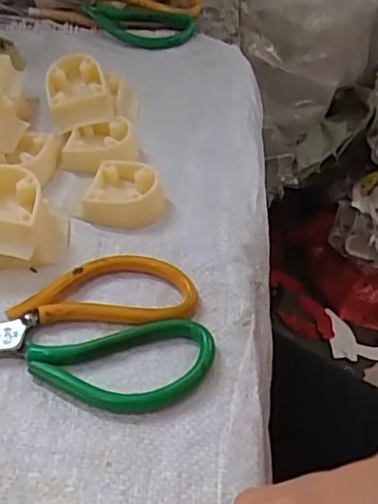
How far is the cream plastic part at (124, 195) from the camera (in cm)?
40.8
